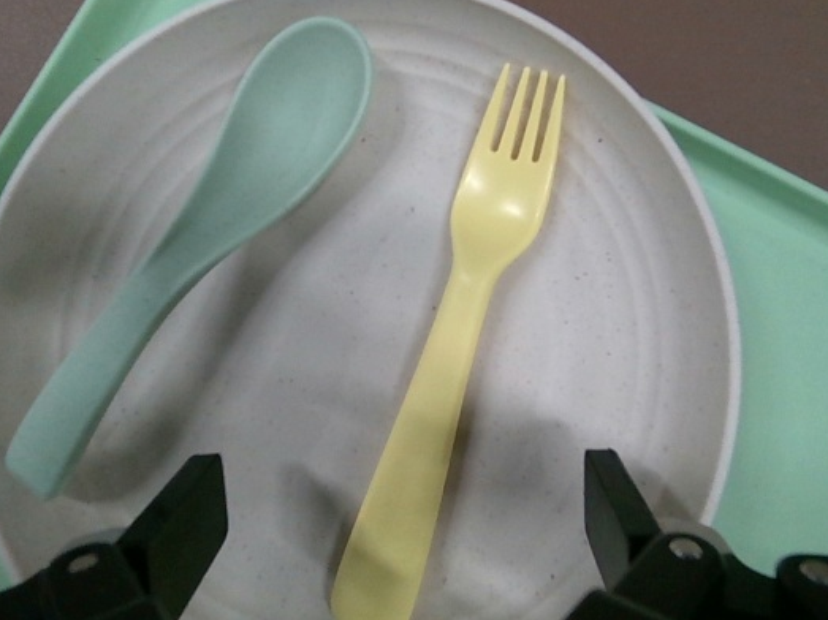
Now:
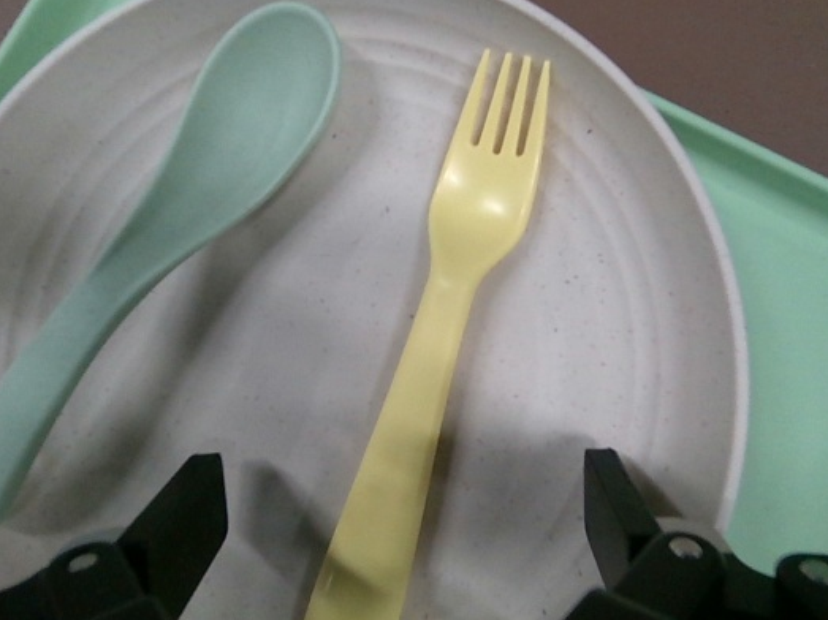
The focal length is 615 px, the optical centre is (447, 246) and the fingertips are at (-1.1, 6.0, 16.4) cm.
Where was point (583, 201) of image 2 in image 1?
[593, 204]
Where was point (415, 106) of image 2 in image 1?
[439, 114]
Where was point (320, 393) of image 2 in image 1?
[349, 376]
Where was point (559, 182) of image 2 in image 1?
[571, 186]
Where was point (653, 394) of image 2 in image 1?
[654, 382]
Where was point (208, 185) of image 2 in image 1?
[247, 185]
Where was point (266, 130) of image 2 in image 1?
[301, 135]
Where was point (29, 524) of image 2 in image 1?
[84, 492]
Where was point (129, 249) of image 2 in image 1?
[178, 243]
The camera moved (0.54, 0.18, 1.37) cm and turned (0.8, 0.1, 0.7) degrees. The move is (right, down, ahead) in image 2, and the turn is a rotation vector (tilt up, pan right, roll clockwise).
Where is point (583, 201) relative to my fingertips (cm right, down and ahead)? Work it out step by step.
Same point in image 1: (593, 204)
Lens distortion: small
Without the rotation = (593, 204) rotated by (-0.8, -0.1, -0.7) degrees = (591, 211)
Shift in y = 211 - 201 = 10 px
Pixels from centre = 211 - 246 = -35 px
Depth = (focal length × move down - pixels from centre × move ahead) / shift = (615 × 0.18 - (-35) × 1.37) / 10 = (110.7 - (-47.95)) / 10 = 158.65 / 10 = 15.9 cm
Right of the camera = (x - centre x) × depth / focal length = (583 - 447) × 15.9 / 615 = 3.5 cm
Down from the camera = (y - centre y) × depth / focal length = (201 - 246) × 15.9 / 615 = -1.2 cm
Offset = (right, down, depth) - fingertips = (3.5, -1.2, 15.9) - (-1.1, 6.0, 16.4) = (4.6, -7.2, -0.5) cm
Between the fingers? no
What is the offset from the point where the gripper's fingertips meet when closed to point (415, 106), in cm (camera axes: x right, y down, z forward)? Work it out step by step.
Same point in image 1: (439, 114)
Lens distortion: small
Without the rotation = (439, 114) rotated by (-0.8, -0.1, -0.7) degrees = (436, 123)
Shift in x = 436 - 415 = 21 px
Pixels from centre = 436 - 447 = -11 px
Depth = (focal length × move right - pixels from centre × move ahead) / shift = (615 × 0.54 - (-11) × 1.37) / 21 = (332.1 - (-15.07)) / 21 = 347.17 / 21 = 16.5 cm
Right of the camera = (x - centre x) × depth / focal length = (415 - 447) × 16.5 / 615 = -0.9 cm
Down from the camera = (y - centre y) × depth / focal length = (106 - 246) × 16.5 / 615 = -3.8 cm
Offset = (right, down, depth) - fingertips = (-0.9, -3.8, 16.5) - (-1.1, 6.0, 16.4) = (0.2, -9.8, 0.1) cm
Between the fingers? no
